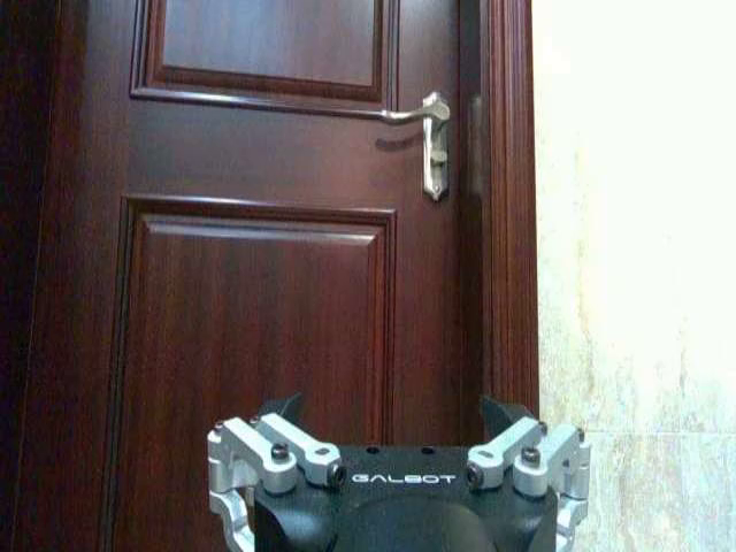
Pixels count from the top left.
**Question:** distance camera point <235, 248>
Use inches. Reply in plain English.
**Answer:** The camera is 24.9 inches from point <235, 248>.

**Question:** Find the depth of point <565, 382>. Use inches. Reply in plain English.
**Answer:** It's roughly 22.3 inches from the lens.

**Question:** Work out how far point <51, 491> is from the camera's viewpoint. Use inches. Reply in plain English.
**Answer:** About 22.4 inches from the camera.

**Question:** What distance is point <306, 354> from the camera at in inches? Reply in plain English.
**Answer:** Estimated at 25.0 inches.

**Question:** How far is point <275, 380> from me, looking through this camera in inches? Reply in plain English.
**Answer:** Point <275, 380> sits about 24.6 inches away.

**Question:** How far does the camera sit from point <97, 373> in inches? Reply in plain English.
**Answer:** It's 23.2 inches away.

